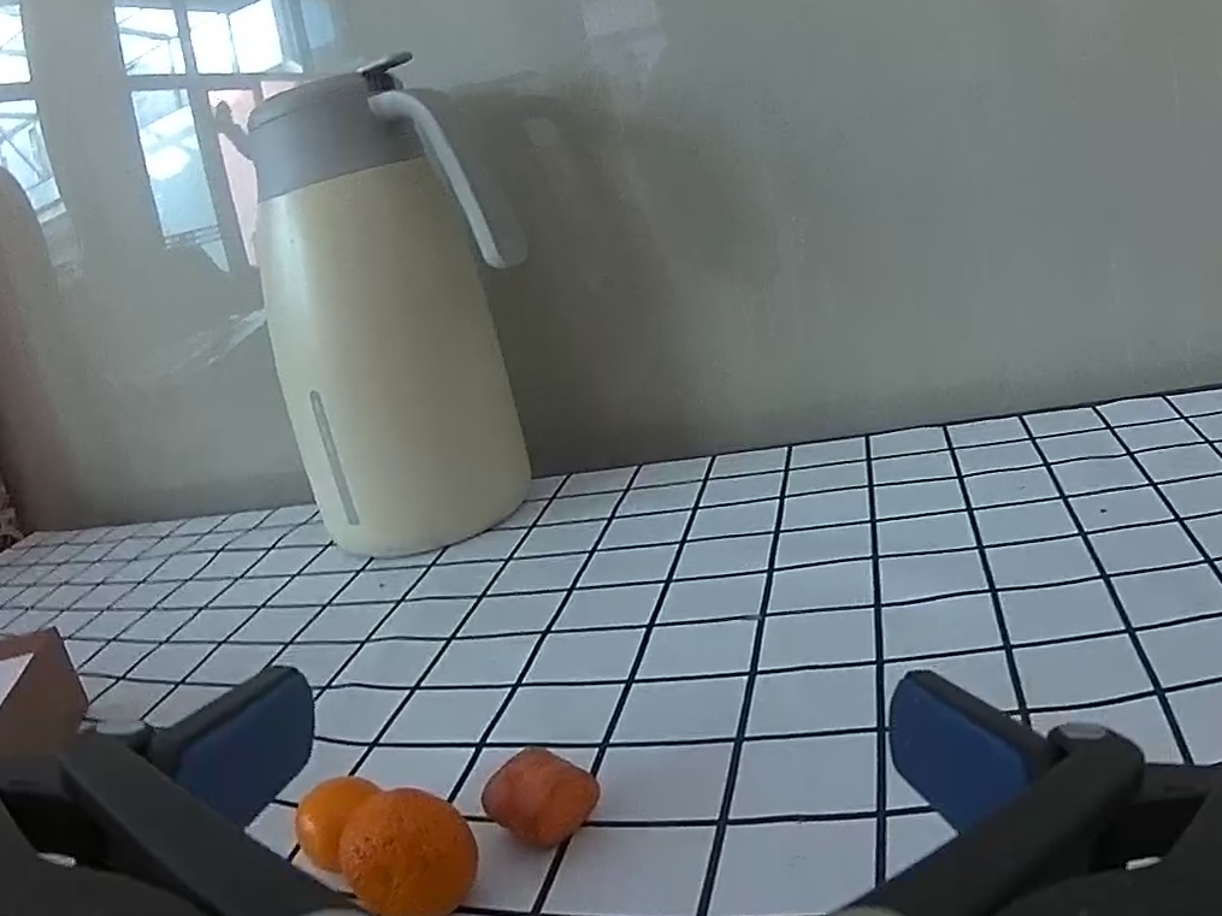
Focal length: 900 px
Q1. If the cream thermos jug were picked up and set down right beside the round orange near x=408, y=850, would it have moved mostly away from the camera or toward the camera?
A1. toward the camera

Q2. If a spotlight crossed the photo starting at the left edge, would it light the cream thermos jug before or after lighting the centre?
A2. before

Q3. Suppose the round orange near x=408, y=850 and the cream thermos jug traded spots. Would the round orange near x=408, y=850 then be nearer the camera than the cream thermos jug?
A3. no

Q4. The round orange near x=408, y=850 lands on which side, right or left, if the image is flipped top-to-bottom?
A4. left

